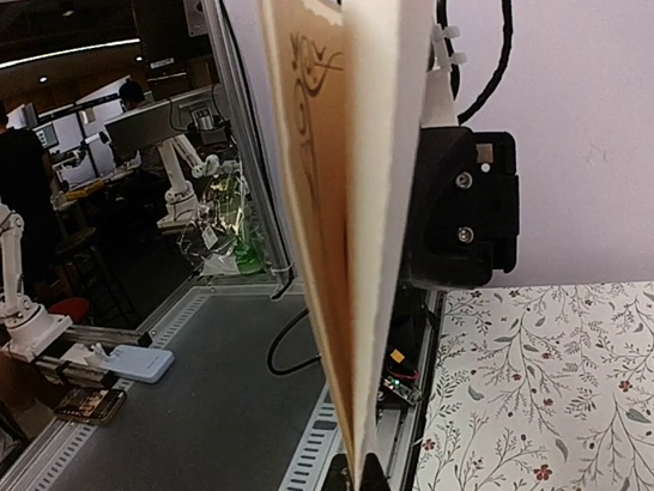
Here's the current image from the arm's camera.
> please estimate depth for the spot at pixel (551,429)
367 mm
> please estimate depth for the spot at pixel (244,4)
595 mm
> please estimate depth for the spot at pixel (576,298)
550 mm
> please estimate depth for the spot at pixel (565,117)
525 mm
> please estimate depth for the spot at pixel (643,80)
450 mm
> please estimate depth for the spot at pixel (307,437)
446 mm
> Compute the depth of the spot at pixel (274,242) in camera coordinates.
777 mm
